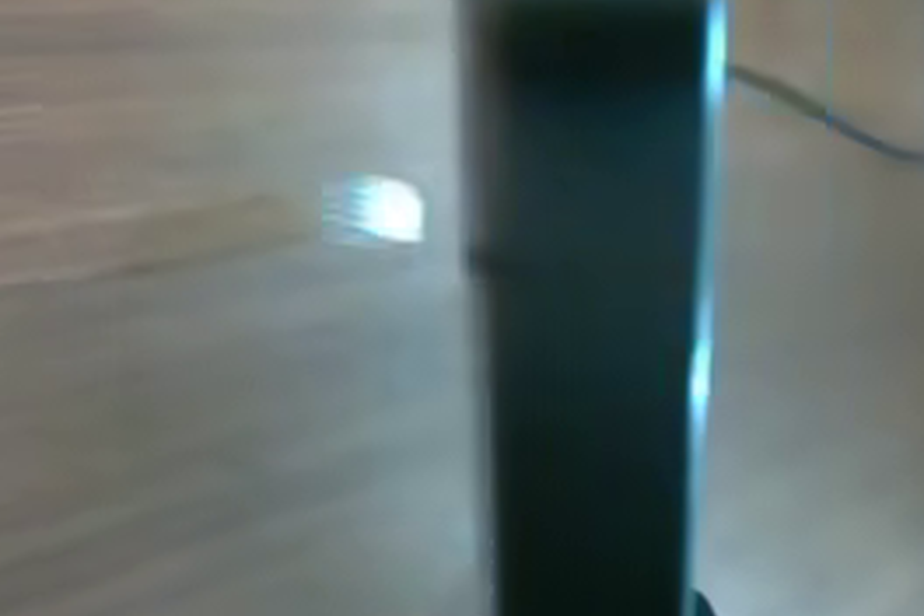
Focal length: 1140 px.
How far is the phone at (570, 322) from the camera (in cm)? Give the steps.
Real size ≈ 1.0 cm
Opposite edges: (481, 322), (712, 322)
Apparent size = 712 - 481 = 231 px
Distance from the camera = focal length × real size / apparent size = 1140 × 1.0 / 231 = 4.9 cm
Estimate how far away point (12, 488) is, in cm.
26.5
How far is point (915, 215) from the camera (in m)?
0.554
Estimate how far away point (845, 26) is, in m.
0.495
